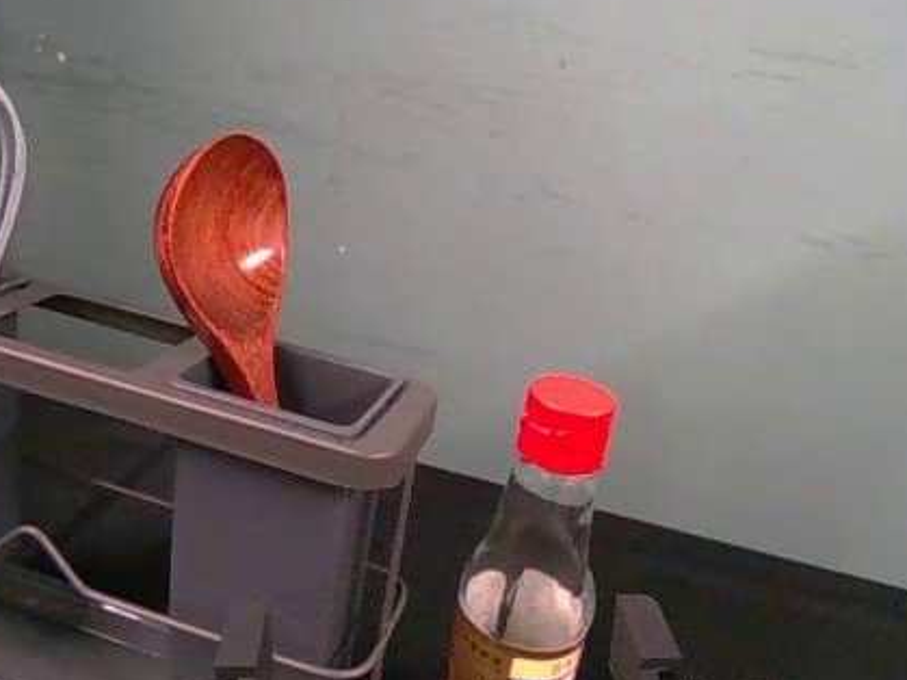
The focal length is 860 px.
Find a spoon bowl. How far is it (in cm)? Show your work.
Location: (219, 230)
Endpoints: (219, 139), (219, 369)
Size in pixels = 369 - 139 = 230 px
True size ≈ 7.3 cm
Distance = focal length · true size / size in pixels = 860 · 7.3 / 230 = 27.3 cm
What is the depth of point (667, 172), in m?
0.747
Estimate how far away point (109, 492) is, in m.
0.485
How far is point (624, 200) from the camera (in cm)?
76.5
